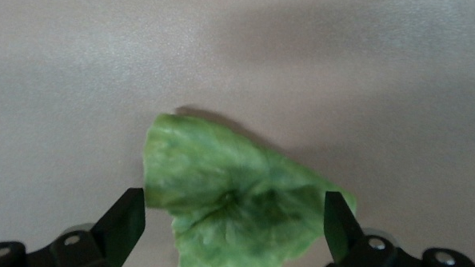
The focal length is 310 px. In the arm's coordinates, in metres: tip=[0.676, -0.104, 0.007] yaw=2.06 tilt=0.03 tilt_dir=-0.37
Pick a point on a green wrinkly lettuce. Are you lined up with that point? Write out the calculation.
Green wrinkly lettuce: at (236, 205)
Where the gripper would land: (234, 206)
Error right in the picture ≈ 0.001 m
Error up in the picture ≈ 0.002 m
Picture right, in the arm's axes = (cos(yaw), sin(yaw)) = (cos(2.06), sin(2.06)) = (-0.470, 0.883)
Picture up, in the arm's axes = (-sin(yaw), cos(yaw)) = (-0.883, -0.470)
Move = error right * picture right + error up * picture up = 0.001 * (-0.470, 0.883) + 0.002 * (-0.883, -0.470) = (-0.002, 0.000) m
Goal = tip + move = (0.676, -0.104) + (-0.002, 0.000) = (0.674, -0.104) m
Length of the move = sqrt((-0.002)^2 + 0.000^2) = 0.002 m
Lined up (within 0.02 m)? 0.002 < 0.02, so yes
